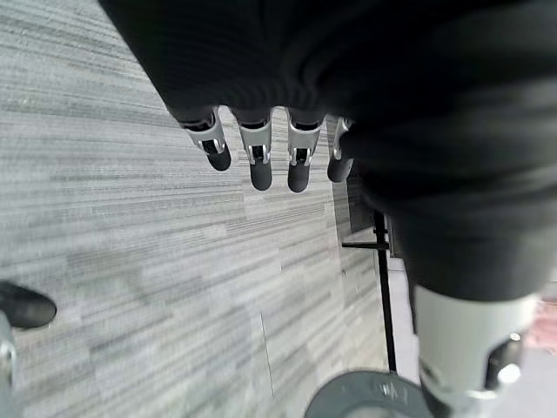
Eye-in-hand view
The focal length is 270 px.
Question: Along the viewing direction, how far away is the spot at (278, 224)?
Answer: 0.877 metres.

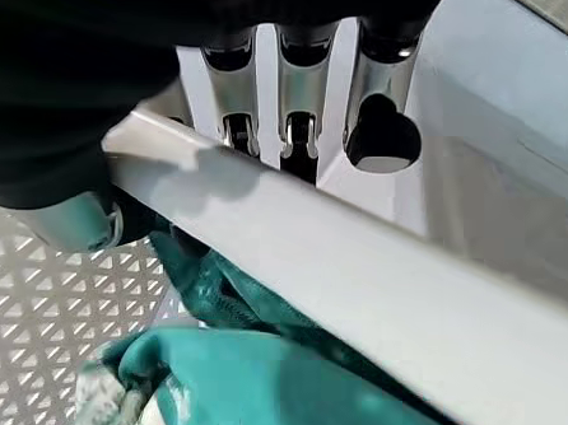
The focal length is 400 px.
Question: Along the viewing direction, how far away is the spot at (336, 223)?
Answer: 0.073 metres.

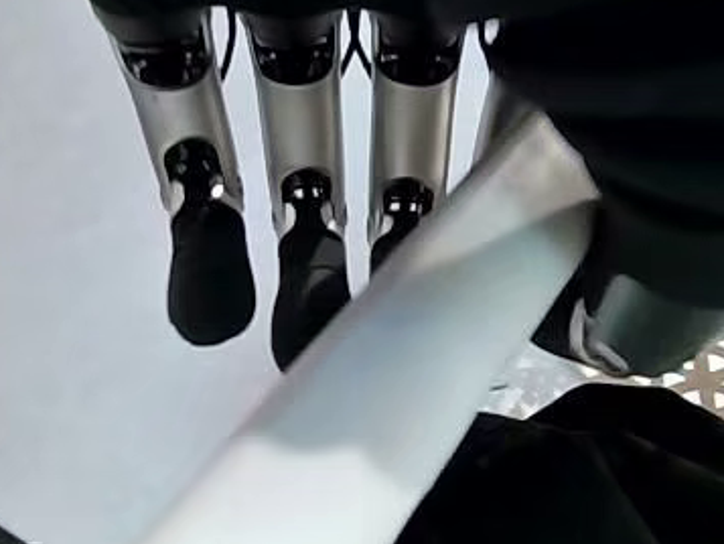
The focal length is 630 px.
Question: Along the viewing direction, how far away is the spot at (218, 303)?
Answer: 0.138 metres.

